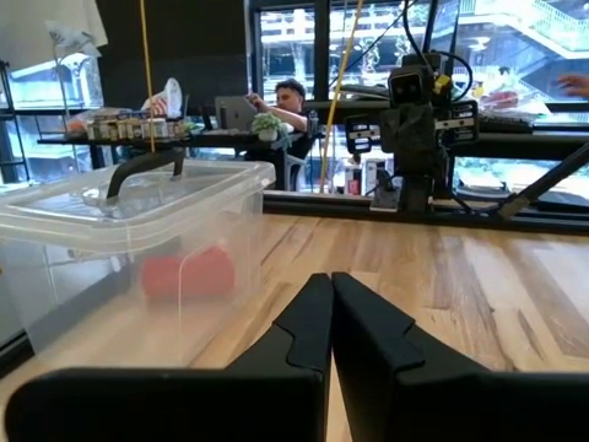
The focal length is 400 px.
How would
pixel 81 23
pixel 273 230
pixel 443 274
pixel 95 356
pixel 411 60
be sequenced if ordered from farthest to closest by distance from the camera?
1. pixel 81 23
2. pixel 273 230
3. pixel 411 60
4. pixel 443 274
5. pixel 95 356

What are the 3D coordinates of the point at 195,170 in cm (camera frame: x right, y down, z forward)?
(-11.9, -6.1, 47.5)

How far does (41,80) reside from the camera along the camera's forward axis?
3.813m

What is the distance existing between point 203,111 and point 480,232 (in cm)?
306.3

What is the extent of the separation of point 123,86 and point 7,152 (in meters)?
1.573

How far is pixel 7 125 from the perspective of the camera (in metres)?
3.958

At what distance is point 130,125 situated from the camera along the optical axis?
9.863 ft

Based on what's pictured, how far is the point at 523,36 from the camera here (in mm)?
2938

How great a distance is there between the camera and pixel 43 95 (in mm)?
3848

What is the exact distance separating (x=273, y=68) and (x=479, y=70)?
5.307ft

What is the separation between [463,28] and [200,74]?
2.136 meters

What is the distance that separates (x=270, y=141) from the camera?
7.927 feet

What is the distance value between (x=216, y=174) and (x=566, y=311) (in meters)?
0.408

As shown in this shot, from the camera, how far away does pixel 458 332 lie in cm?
38.9

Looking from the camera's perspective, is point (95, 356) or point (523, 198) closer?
point (95, 356)

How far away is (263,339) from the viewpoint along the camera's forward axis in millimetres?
67

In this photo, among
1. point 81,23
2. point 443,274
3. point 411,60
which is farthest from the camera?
point 81,23

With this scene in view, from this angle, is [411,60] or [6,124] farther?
[6,124]

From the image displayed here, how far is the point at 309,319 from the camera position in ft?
0.248

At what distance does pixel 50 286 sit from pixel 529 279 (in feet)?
1.714

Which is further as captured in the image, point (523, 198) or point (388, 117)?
point (523, 198)

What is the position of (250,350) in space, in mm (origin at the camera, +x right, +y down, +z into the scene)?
(-7, 21, 63)

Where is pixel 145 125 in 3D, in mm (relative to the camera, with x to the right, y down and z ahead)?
(-1115, -709, 2936)
